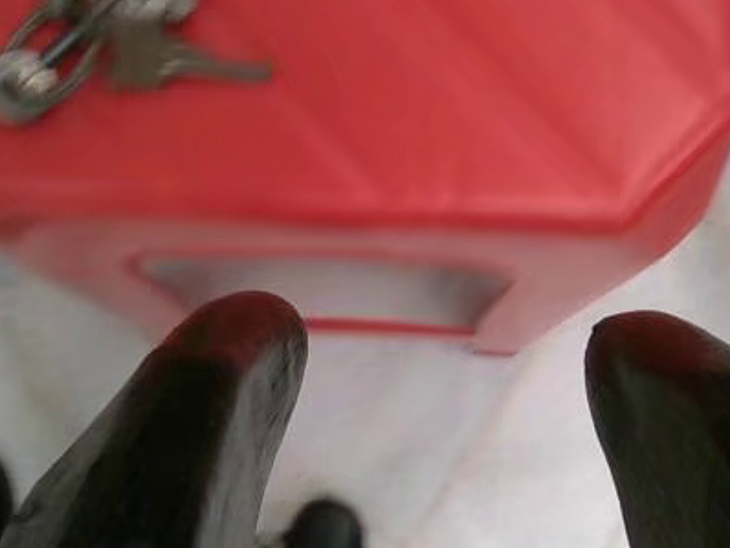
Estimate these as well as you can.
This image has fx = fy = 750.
> The point at (x=54, y=484) and the point at (x=378, y=400): which of them is farther from the lens?
It's the point at (x=378, y=400).
> Could you estimate how far the point at (x=661, y=156) is from the camera, in cm?
Depth: 21.1 cm.
> Please tell me the depth of the point at (x=299, y=479) as seen from the camera. [cm]
Looks like 62.3 cm.
> What's the camera's distance to the point at (x=380, y=17), in cm?
Maybe 21.2 cm.
> Is the point at (x=13, y=2) less than 10 cm away from where the picture was taken?
no
> Roughly how far is the point at (x=380, y=17) from the point at (x=661, y=156) in the actual scene, in cm?
It comes to 9.0 cm.
> Tell me the distance from the camera to the point at (x=206, y=446). [cm]
The depth is 6.4 cm.
> Measure the straight-line distance from the point at (x=54, y=484) to the point at (x=299, y=479). [cm]
58.3 cm or so.
